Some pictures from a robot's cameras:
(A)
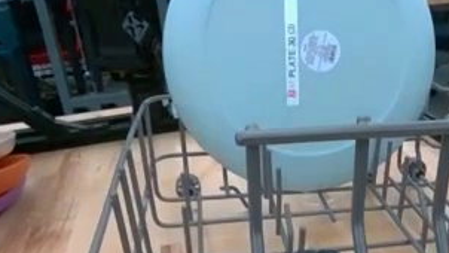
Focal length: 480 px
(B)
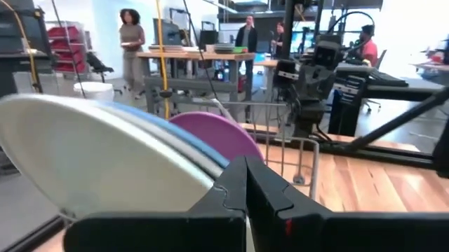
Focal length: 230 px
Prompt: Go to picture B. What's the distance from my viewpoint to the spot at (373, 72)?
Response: 118.7 centimetres

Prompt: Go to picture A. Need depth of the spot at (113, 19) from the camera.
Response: 67.0 centimetres

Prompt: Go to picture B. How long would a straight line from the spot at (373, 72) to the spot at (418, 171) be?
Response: 77.9 centimetres

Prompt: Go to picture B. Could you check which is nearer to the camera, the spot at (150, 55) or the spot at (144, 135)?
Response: the spot at (144, 135)

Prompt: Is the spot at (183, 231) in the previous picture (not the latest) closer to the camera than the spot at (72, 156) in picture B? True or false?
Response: false

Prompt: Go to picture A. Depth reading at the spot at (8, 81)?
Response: 252.5 centimetres

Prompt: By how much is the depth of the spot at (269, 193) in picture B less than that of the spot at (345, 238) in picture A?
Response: 35.1 centimetres

